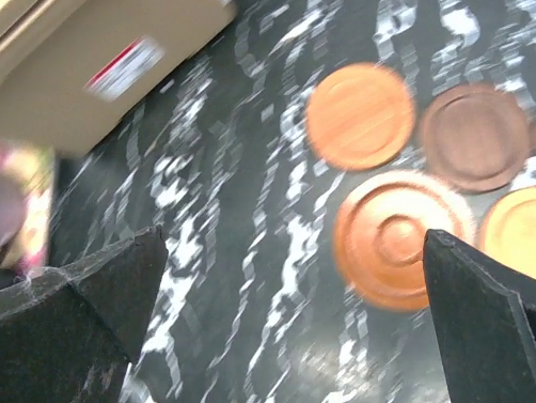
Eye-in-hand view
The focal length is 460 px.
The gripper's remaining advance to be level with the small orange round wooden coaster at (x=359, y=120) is 8 inches.
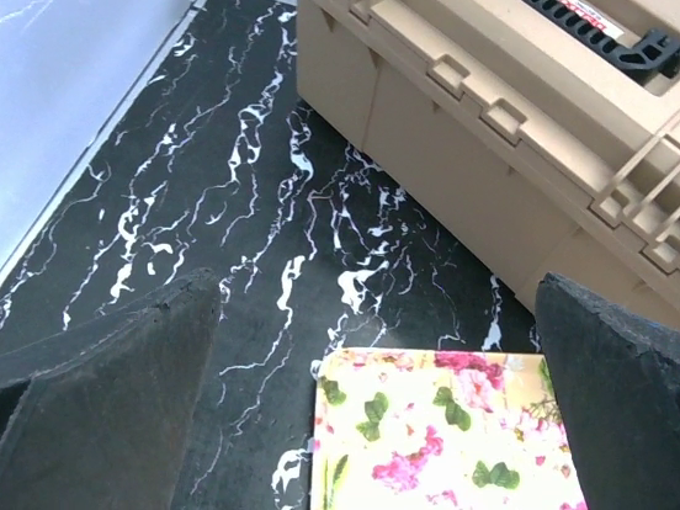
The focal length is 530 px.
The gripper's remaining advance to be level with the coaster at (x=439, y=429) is 2 inches.
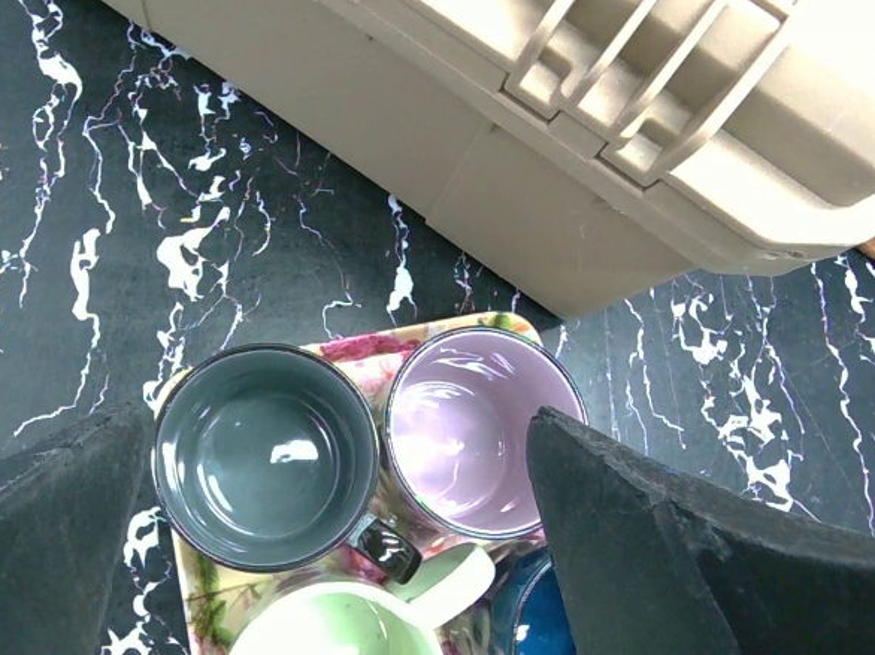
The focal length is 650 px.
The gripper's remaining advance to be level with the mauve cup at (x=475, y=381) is 4 inches.
